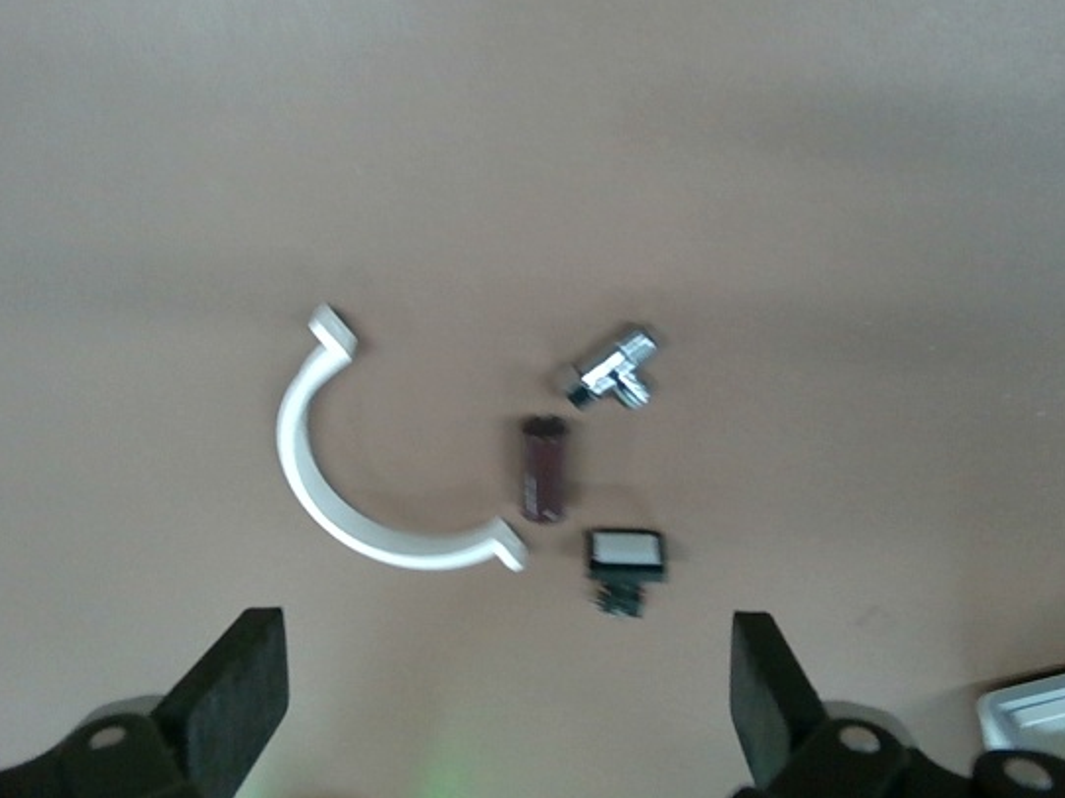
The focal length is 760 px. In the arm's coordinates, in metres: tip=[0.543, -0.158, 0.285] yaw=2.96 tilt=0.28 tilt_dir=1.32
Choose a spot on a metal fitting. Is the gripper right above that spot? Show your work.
Metal fitting: at (610, 372)
Going straight down, the gripper lands at: (547, 292)
Offset right in the image ≈ 0.035 m
Offset up in the image ≈ -0.043 m
Image right, in the arm's axes = (cos(yaw), sin(yaw)) = (cos(2.96), sin(2.96)) = (-0.984, 0.181)
Image up, in the arm's axes = (-sin(yaw), cos(yaw)) = (-0.181, -0.984)
Move = offset right × image right + offset up × image up = 0.035 × (-0.984, 0.181) + (-0.043) × (-0.181, -0.984) = (-0.027, 0.049) m
New position = tip + move = (0.543, -0.158) + (-0.027, 0.049) = (0.516, -0.109) m
Distance to move = √((-0.027)² + 0.049²) = 0.056 m
Lined up (within 0.02 m)? 0.056 ≥ 0.02, so no
